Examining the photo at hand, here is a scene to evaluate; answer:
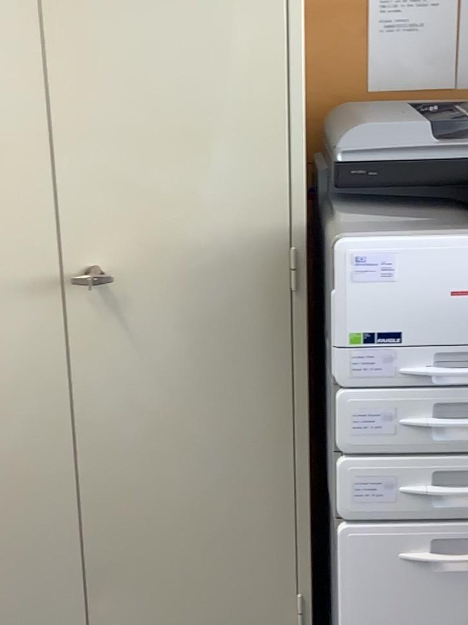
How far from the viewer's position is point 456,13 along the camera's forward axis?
2410mm

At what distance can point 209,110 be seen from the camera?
1.99 m

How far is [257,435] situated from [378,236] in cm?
54

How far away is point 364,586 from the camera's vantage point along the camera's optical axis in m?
2.17

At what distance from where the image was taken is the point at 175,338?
7.02ft

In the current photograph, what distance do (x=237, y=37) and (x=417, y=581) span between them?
1163mm

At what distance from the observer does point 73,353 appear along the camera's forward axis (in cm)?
214

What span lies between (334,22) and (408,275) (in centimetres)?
78

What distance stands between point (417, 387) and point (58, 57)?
94cm

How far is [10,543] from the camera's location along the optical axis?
229 cm

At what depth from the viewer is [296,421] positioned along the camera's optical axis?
8.12 ft

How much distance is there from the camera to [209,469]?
223 cm

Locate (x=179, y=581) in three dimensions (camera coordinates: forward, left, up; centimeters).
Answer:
(232, 12, -59)

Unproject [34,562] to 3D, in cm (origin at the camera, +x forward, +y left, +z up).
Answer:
(231, 44, -54)

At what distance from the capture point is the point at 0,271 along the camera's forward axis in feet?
6.86

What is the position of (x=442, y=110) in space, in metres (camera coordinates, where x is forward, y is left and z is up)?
(2.23, -0.46, 0.44)
